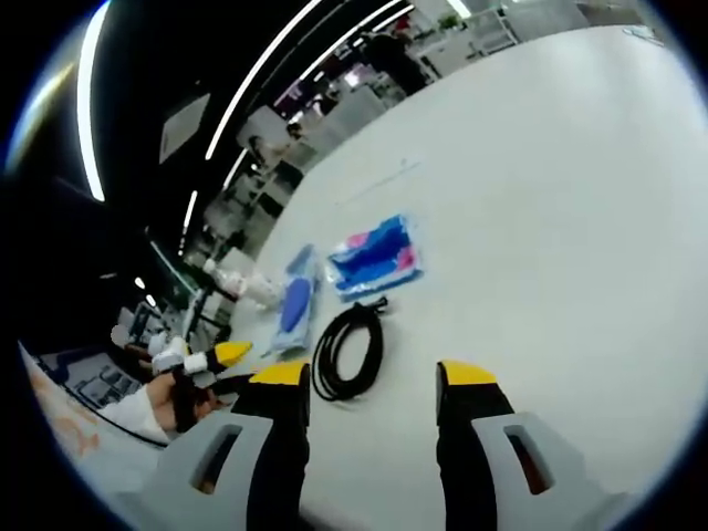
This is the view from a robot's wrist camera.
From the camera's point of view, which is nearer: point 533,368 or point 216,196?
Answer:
point 533,368
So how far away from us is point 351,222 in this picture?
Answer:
43.8 cm
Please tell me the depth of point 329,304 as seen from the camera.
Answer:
33.6 cm
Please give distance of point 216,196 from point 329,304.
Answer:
494.9 cm
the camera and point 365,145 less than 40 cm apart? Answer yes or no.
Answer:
no
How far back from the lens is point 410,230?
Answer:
30.2 cm
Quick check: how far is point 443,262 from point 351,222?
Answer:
24.0 cm
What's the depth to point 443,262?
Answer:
23.6 cm
